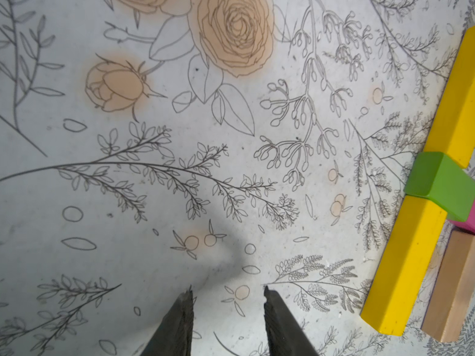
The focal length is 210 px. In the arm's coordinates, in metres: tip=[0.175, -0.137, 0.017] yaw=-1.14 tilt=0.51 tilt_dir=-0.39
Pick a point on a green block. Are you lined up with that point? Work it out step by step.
Green block: pixel (438, 181)
Spot straight below the gripper: (217, 288)
Error right in the image ≈ 0.151 m
Error up in the image ≈ 0.044 m
Image right, in the arm's axes = (cos(yaw), sin(yaw)) = (cos(-1.14), sin(-1.14)) = (0.418, -0.909)
Image up, in the arm's axes = (-sin(yaw), cos(yaw)) = (0.909, 0.418)
Move = error right * image right + error up * image up = 0.151 * (0.418, -0.909) + 0.044 * (0.909, 0.418) = (0.103, -0.119) m
Goal = tip + move = (0.175, -0.137) + (0.103, -0.119) = (0.278, -0.256) m
Length of the move = sqrt(0.103^2 + (-0.119)^2) = 0.157 m
Lined up (within 0.02 m)? 0.157 >= 0.02, so no
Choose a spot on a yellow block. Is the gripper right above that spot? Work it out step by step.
Yellow block: pixel (417, 227)
Spot straight below the gripper: (217, 288)
Error right in the image ≈ 0.137 m
Error up in the image ≈ 0.015 m
Image right, in the arm's axes = (cos(yaw), sin(yaw)) = (cos(-1.14), sin(-1.14)) = (0.418, -0.909)
Image up, in the arm's axes = (-sin(yaw), cos(yaw)) = (0.909, 0.418)
Move = error right * image right + error up * image up = 0.137 * (0.418, -0.909) + 0.015 * (0.909, 0.418) = (0.071, -0.118) m
Goal = tip + move = (0.175, -0.137) + (0.071, -0.118) = (0.246, -0.255) m
Length of the move = sqrt(0.071^2 + (-0.118)^2) = 0.138 m
Lined up (within 0.02 m)? 0.138 >= 0.02, so no
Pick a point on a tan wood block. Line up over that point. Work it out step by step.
Tan wood block: pixel (442, 325)
Spot straight below the gripper: (217, 288)
Error right in the image ≈ 0.200 m
Error up in the image ≈ -0.075 m
Image right, in the arm's axes = (cos(yaw), sin(yaw)) = (cos(-1.14), sin(-1.14)) = (0.418, -0.909)
Image up, in the arm's axes = (-sin(yaw), cos(yaw)) = (0.909, 0.418)
Move = error right * image right + error up * image up = 0.200 * (0.418, -0.909) + (-0.075) * (0.909, 0.418) = (0.015, -0.213) m
Goal = tip + move = (0.175, -0.137) + (0.015, -0.213) = (0.190, -0.350) m
Length of the move = sqrt(0.015^2 + (-0.213)^2) = 0.214 m
Already lined up (within 0.02 m)? 0.214 >= 0.02, so no
